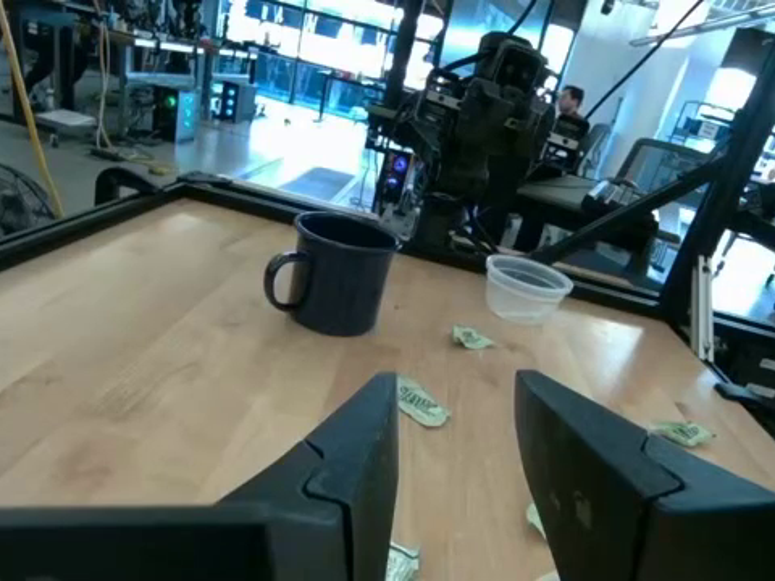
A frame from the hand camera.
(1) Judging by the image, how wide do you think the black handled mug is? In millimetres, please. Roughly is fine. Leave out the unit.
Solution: 101
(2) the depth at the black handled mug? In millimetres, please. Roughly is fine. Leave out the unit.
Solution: 456
